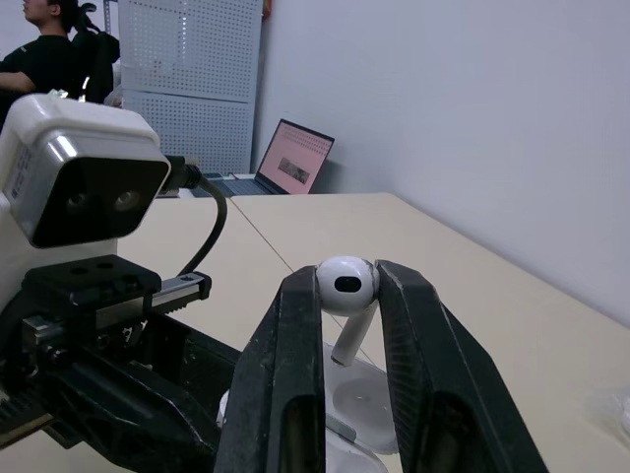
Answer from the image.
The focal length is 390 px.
Please verify whether the lens is less than 0.8 meters from the spot at x=613, y=426.
A. No
B. Yes
=> B
Please verify whether the lens is less than 0.065 meters from the spot at x=344, y=355.
A. No
B. Yes
=> A
Please verify whether the lens is less than 0.077 meters from the spot at x=101, y=256.
A. Yes
B. No
=> B
